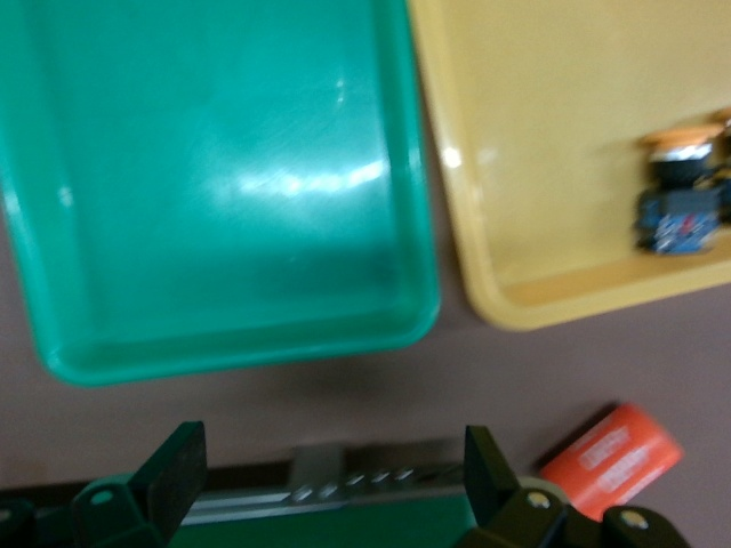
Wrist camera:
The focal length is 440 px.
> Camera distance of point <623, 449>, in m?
approximately 0.292 m
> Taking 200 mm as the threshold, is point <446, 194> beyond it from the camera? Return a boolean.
true
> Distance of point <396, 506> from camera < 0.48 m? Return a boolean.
true
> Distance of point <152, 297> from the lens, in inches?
approximately 11.6 in
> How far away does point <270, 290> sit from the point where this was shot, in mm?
approximately 297 mm
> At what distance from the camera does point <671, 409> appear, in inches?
approximately 12.8 in
